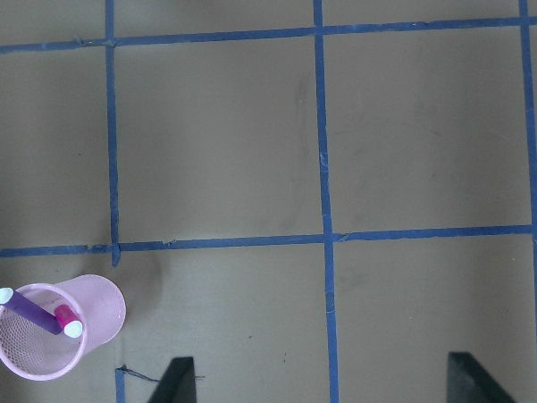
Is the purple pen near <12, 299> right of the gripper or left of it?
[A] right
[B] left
B
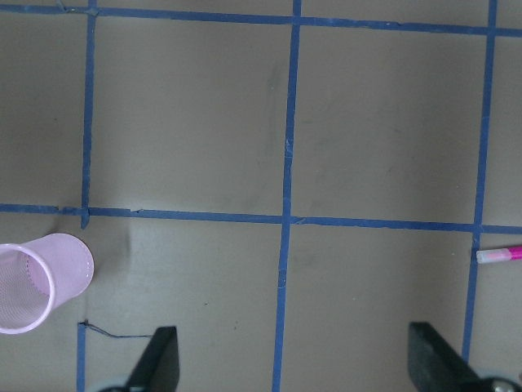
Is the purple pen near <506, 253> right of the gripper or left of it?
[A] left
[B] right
B
